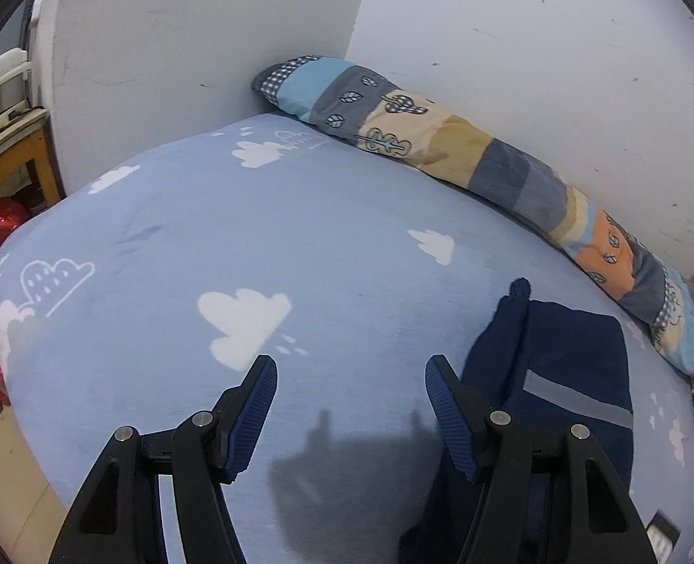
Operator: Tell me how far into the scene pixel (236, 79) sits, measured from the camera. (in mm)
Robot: 599 millimeters
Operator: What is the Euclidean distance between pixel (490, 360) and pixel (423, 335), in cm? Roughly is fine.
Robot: 8 centimeters
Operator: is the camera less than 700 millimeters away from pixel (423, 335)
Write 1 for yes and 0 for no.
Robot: 1
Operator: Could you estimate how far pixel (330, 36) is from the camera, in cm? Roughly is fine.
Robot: 79 centimeters
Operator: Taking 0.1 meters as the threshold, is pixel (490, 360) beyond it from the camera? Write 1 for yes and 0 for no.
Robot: 1
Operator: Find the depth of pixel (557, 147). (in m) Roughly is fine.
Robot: 0.79 meters
